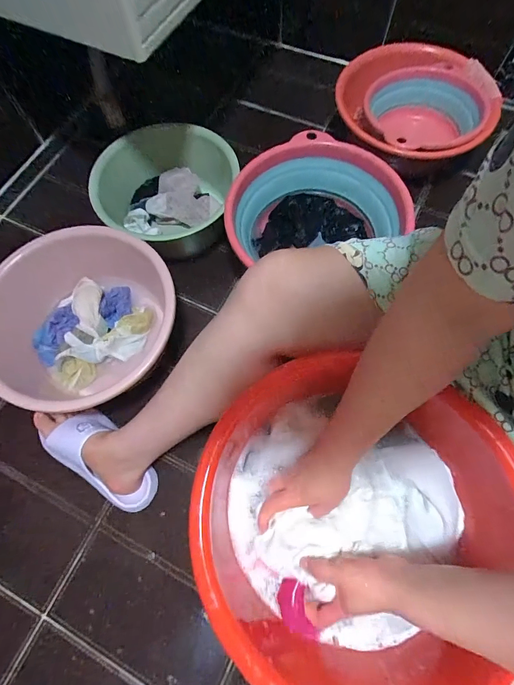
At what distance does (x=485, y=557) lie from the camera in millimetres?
446

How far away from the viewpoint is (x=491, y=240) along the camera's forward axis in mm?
220

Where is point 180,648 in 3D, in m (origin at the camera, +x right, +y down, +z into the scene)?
(-0.121, 0.486, 0.549)

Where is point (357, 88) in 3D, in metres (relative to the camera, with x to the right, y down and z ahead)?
(0.242, -0.609, 0.832)

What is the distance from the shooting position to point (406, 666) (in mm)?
367

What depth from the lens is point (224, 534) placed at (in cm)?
45.2

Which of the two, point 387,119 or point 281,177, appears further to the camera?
point 387,119

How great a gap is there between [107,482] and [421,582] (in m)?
0.473

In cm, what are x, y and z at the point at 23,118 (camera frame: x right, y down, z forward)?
(-55.4, -53.2, 82.2)

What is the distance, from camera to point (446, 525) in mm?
432

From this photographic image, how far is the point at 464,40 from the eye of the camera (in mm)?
825

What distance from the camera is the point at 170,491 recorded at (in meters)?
0.634

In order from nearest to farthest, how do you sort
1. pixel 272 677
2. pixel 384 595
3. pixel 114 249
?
pixel 272 677 < pixel 384 595 < pixel 114 249

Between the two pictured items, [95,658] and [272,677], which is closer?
[272,677]

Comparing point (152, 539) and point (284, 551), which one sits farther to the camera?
point (152, 539)

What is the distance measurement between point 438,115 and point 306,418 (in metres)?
0.830

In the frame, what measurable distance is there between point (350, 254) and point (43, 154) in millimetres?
876

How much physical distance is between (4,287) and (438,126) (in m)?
1.038

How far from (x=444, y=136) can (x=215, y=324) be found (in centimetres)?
78.1

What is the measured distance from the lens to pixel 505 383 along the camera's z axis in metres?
0.389

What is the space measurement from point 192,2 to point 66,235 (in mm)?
426

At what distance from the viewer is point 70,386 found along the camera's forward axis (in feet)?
2.218

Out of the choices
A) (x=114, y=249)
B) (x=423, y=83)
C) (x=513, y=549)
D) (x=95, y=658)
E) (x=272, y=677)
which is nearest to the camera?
(x=272, y=677)
